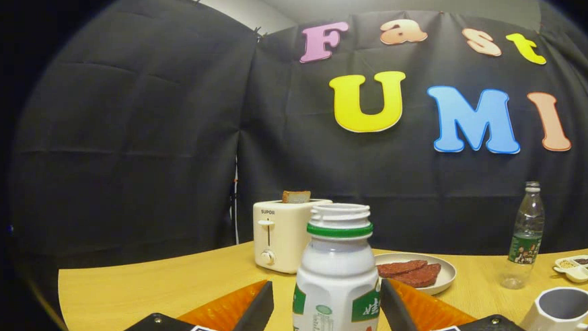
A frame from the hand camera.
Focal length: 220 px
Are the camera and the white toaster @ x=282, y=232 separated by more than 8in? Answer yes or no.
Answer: Yes.
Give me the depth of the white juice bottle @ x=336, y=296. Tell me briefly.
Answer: Maybe 3.6in.
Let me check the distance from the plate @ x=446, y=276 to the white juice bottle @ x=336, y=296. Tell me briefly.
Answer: Best guess: 12.9in.
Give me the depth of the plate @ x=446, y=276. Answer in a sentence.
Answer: I'd say 10.5in.
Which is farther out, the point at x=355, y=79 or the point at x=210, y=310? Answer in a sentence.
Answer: The point at x=355, y=79 is the farther one.
